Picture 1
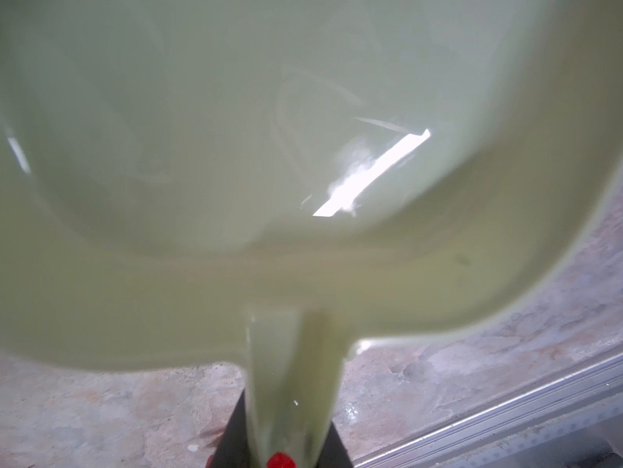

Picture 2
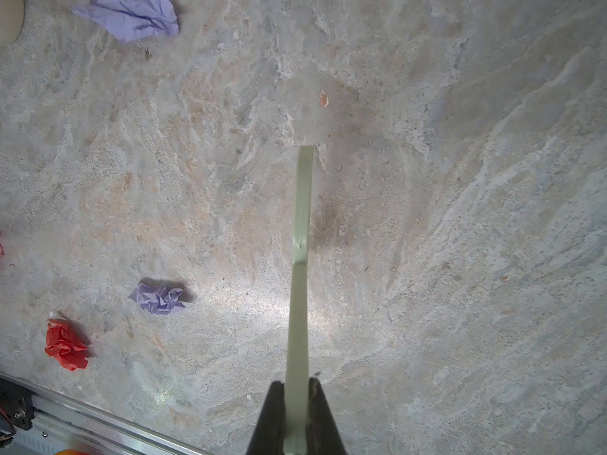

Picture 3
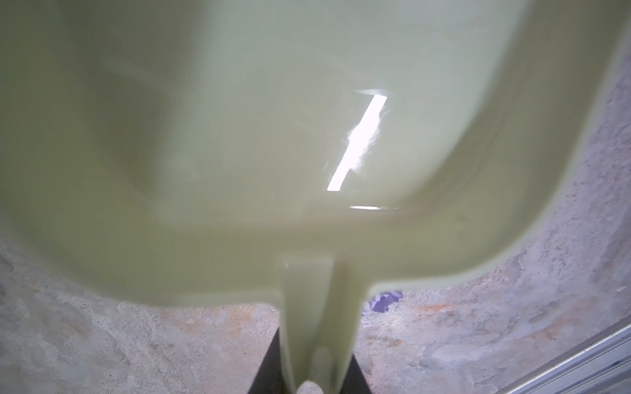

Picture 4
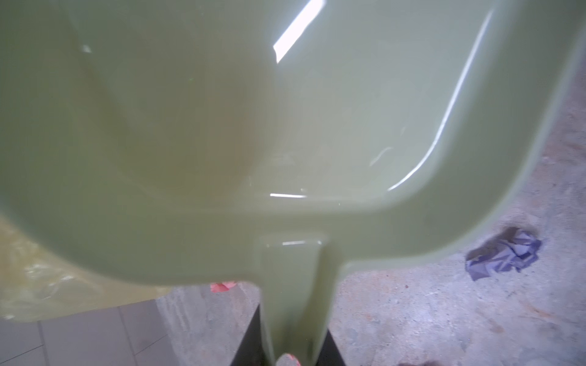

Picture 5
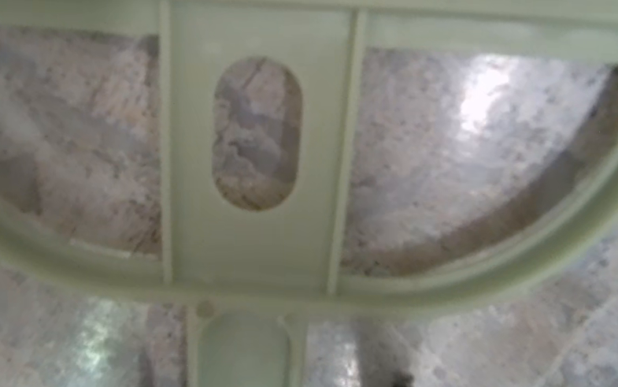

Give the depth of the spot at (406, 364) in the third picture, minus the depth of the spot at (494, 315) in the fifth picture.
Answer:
93 millimetres
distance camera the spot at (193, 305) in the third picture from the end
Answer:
Around 123 millimetres
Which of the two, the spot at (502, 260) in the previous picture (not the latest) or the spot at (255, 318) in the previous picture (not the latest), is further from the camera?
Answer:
The spot at (502, 260) in the previous picture (not the latest)
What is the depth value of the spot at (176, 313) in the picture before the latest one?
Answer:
Around 467 millimetres
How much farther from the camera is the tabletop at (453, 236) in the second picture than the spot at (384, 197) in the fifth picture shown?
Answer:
142 millimetres
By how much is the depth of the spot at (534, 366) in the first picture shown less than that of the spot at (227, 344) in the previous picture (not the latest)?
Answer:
217 millimetres
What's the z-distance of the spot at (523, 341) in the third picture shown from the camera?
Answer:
Around 175 millimetres
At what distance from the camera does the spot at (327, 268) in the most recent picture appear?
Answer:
Around 81 millimetres
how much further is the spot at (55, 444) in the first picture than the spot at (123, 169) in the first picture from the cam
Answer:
Around 40 millimetres
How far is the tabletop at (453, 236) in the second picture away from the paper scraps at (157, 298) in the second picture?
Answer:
Around 298 millimetres
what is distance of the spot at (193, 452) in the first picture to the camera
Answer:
Around 138 millimetres
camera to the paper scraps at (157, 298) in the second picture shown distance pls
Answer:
Around 278 millimetres
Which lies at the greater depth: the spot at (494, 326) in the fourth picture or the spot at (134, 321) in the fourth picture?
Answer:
The spot at (134, 321) in the fourth picture
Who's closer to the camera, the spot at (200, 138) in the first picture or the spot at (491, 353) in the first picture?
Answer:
The spot at (200, 138) in the first picture
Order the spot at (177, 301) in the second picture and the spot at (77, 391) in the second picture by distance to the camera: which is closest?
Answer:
The spot at (177, 301) in the second picture
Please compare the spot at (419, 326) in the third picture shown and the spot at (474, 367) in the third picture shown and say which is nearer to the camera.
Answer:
The spot at (419, 326) in the third picture shown
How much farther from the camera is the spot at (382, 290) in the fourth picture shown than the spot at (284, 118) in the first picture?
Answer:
223 millimetres
